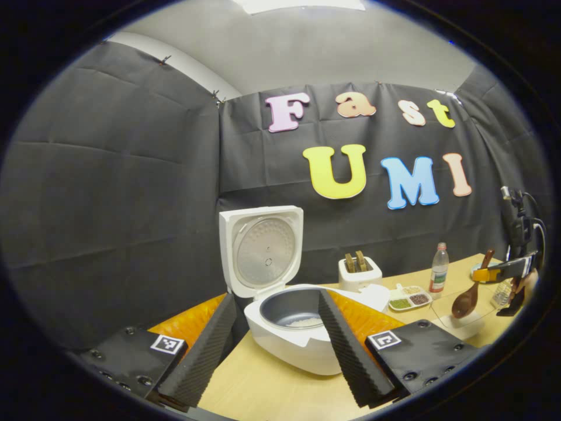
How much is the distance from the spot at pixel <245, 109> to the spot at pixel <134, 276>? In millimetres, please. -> 1339 mm
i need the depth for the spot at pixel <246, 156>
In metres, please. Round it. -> 1.10 m
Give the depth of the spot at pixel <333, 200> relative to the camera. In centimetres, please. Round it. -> 98 cm
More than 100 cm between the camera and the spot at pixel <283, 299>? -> no
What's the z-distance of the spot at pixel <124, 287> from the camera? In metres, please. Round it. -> 0.46 m
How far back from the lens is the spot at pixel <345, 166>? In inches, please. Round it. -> 38 in
